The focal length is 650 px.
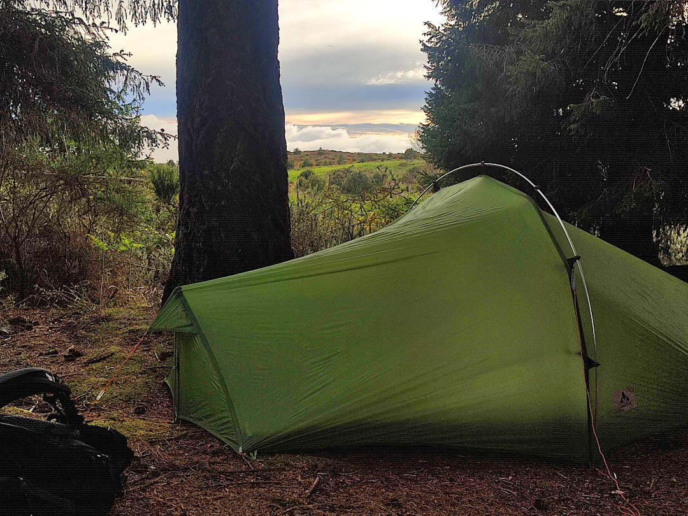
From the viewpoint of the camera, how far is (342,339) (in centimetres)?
306

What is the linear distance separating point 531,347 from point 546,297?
0.92 ft

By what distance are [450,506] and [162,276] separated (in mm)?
5487

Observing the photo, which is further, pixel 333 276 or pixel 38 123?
pixel 38 123

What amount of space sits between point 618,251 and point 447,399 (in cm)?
161

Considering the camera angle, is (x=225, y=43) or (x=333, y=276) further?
(x=225, y=43)

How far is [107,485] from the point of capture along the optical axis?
83.1 inches

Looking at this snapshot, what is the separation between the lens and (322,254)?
11.2 feet

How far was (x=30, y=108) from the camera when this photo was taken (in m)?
5.87

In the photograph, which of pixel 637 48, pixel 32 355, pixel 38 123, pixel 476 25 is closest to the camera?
pixel 32 355

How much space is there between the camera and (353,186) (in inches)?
346

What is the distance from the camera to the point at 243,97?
4523mm

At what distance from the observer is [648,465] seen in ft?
9.64

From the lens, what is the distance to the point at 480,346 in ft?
9.94

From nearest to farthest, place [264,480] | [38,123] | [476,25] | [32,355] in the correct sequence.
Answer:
[264,480], [32,355], [38,123], [476,25]

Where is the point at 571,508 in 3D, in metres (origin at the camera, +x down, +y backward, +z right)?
(0.98, -2.56, 0.89)

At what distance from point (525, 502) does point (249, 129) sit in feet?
9.99

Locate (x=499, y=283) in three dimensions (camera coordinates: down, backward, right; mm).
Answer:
(124, -3190, 764)

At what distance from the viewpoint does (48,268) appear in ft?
22.2

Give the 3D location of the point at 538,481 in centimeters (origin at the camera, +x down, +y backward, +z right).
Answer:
(95, -275, 82)

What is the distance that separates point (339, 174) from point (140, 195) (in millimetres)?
3520

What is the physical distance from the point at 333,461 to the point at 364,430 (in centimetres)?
19

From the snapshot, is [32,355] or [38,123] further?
[38,123]
